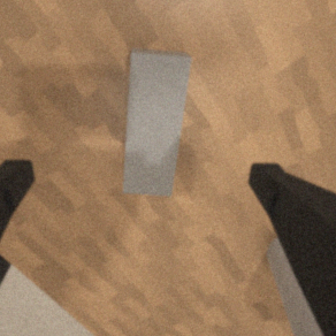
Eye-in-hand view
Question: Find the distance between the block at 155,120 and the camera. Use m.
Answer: 0.175

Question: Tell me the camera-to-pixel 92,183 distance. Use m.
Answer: 0.226

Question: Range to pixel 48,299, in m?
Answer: 1.555

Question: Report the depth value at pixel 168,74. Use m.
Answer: 0.157

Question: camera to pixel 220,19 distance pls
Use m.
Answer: 0.159

